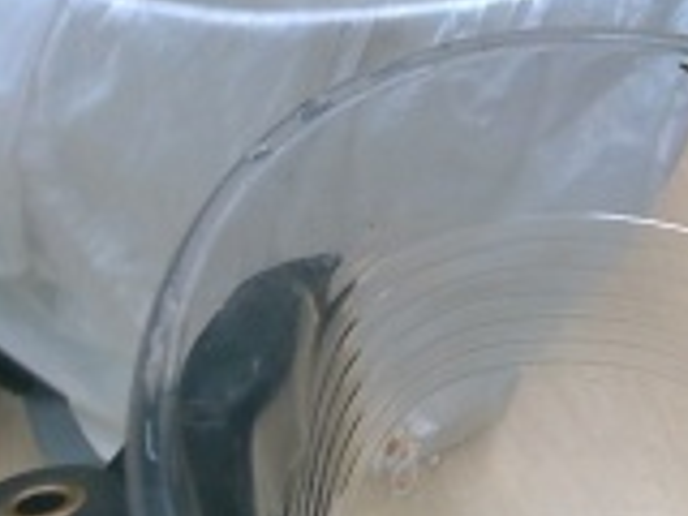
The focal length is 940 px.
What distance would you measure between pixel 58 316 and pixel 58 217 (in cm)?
5.8

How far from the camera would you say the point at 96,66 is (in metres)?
0.217

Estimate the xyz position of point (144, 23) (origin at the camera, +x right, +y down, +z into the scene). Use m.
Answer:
(-0.041, -0.050, 0.209)

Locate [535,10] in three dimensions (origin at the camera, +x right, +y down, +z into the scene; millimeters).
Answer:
(45, -58, 215)

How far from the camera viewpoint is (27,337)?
1.037 ft

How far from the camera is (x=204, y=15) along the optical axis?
20.9cm

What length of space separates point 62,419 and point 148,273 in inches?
6.68

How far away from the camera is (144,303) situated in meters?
0.266

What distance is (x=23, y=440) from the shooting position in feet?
1.331

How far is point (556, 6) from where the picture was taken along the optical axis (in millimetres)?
216

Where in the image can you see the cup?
[664,453]

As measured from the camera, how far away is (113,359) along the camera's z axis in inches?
11.77

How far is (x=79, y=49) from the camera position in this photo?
0.215 m
